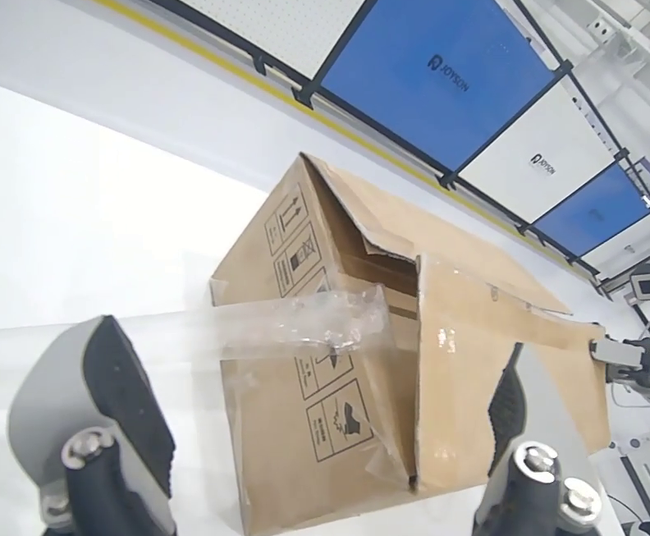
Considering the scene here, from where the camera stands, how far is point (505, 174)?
11.212 ft

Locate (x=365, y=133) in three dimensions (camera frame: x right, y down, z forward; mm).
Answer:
(291, -956, 2976)

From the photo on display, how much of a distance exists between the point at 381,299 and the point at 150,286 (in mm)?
221

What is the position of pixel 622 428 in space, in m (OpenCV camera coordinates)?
(2.221, 1.185, 2.719)

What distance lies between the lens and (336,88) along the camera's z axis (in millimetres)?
2608

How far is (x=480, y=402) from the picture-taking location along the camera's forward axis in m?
0.219

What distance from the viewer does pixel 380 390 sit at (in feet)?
0.650

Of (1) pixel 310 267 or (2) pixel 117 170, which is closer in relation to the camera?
(1) pixel 310 267

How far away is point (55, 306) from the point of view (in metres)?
0.285

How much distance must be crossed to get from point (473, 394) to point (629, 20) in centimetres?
734.6

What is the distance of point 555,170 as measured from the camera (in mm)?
3468

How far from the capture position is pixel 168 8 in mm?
2093

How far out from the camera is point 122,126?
58.49 inches

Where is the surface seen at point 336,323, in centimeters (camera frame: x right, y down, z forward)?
(0.7, 3.2, 22.2)

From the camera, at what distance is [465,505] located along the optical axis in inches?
16.34

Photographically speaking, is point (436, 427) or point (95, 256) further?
point (95, 256)

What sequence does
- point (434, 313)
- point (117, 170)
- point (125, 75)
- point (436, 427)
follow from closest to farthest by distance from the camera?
point (436, 427), point (434, 313), point (117, 170), point (125, 75)

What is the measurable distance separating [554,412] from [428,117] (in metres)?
3.068

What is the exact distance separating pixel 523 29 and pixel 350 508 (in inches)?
119.78

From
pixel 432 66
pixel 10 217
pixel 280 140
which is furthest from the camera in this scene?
pixel 432 66

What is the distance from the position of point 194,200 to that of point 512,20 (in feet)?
8.964

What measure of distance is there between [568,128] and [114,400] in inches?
148.29

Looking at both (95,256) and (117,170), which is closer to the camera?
(95,256)
